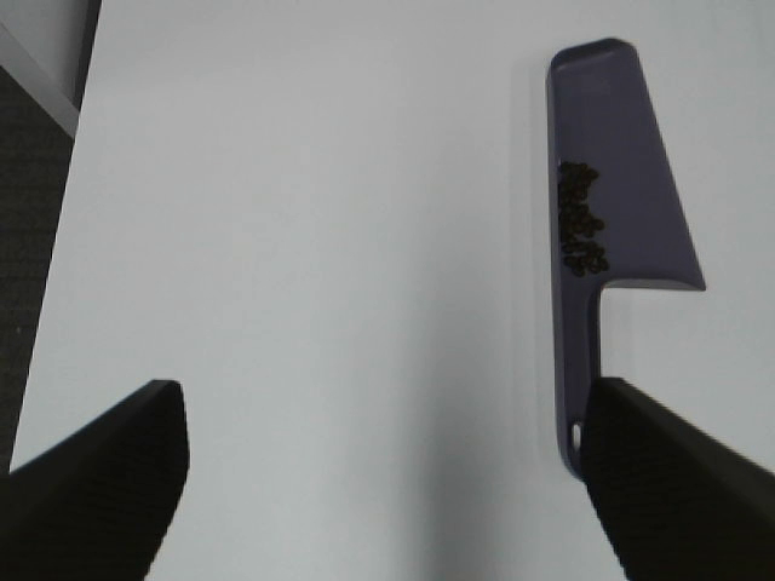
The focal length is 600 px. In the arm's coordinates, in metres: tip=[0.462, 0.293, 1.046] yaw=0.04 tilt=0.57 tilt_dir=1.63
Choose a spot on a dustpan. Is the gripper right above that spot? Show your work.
Dustpan: at (624, 145)
Where the gripper would land: (381, 397)
Error right in the image ≈ 0.197 m
Error up in the image ≈ 0.205 m
Image right, in the arm's axes = (cos(yaw), sin(yaw)) = (cos(0.04), sin(0.04)) = (0.999, 0.040)
Image up, in the arm's axes = (-sin(yaw), cos(yaw)) = (-0.040, 0.999)
Move = error right × image right + error up × image up = 0.197 × (0.999, 0.040) + 0.205 × (-0.040, 0.999) = (0.189, 0.213) m
Goal = tip + move = (0.462, 0.293) + (0.189, 0.213) = (0.651, 0.506) m
Distance to move = √(0.189² + 0.213²) = 0.285 m
Lined up (within 0.02 m)? 0.285 ≥ 0.02, so no
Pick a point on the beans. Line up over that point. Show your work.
Beans: at (581, 218)
Where the gripper would land: (381, 397)
Error right in the image ≈ 0.158 m
Error up in the image ≈ 0.142 m
Image right, in the arm's axes = (cos(yaw), sin(yaw)) = (cos(0.04), sin(0.04)) = (0.999, 0.040)
Image up, in the arm's axes = (-sin(yaw), cos(yaw)) = (-0.040, 0.999)
Move = error right × image right + error up × image up = 0.158 × (0.999, 0.040) + 0.142 × (-0.040, 0.999) = (0.152, 0.148) m
Goal = tip + move = (0.462, 0.293) + (0.152, 0.148) = (0.614, 0.441) m
Distance to move = √(0.152² + 0.148²) = 0.212 m
Lined up already (within 0.02 m)? 0.212 ≥ 0.02, so no
